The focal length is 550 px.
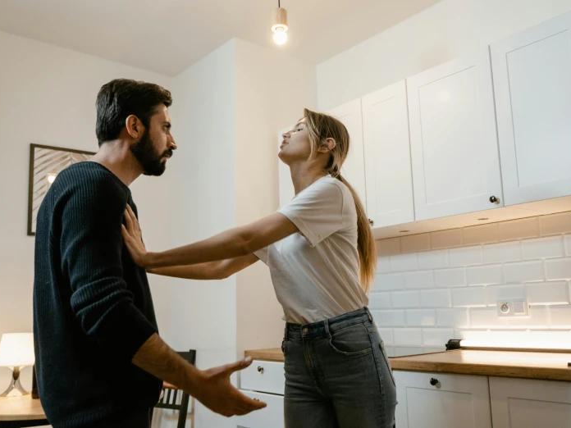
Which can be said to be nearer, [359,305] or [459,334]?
[359,305]

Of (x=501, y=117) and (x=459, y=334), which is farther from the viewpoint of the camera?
(x=459, y=334)

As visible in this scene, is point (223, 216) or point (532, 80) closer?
point (532, 80)

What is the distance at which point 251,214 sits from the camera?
330 centimetres

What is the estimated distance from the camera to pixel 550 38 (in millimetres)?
2182

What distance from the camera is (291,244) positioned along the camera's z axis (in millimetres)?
1609

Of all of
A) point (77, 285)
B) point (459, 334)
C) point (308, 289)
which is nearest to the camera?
point (77, 285)

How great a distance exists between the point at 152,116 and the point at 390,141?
1.66 metres

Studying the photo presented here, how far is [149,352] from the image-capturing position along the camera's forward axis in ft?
3.48

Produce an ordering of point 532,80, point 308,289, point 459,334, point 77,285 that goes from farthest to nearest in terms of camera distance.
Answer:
point 459,334, point 532,80, point 308,289, point 77,285

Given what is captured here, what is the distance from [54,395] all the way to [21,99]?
2.80m

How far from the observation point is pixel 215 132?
3.51 meters

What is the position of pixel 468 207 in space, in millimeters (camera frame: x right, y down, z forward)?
(805, -31, 2390)

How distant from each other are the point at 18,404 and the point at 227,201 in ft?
4.95

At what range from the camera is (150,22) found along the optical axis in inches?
129

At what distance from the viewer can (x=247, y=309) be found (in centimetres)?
318

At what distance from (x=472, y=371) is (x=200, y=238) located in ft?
6.64

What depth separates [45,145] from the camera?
3.43 metres

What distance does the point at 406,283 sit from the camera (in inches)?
119

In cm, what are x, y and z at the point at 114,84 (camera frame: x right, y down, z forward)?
(-41, -31, 133)

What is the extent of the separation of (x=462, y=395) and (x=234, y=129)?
79.6 inches

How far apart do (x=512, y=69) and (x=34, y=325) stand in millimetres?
2049

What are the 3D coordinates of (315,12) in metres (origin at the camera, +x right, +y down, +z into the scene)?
(0.17, -1.15, 3.13)
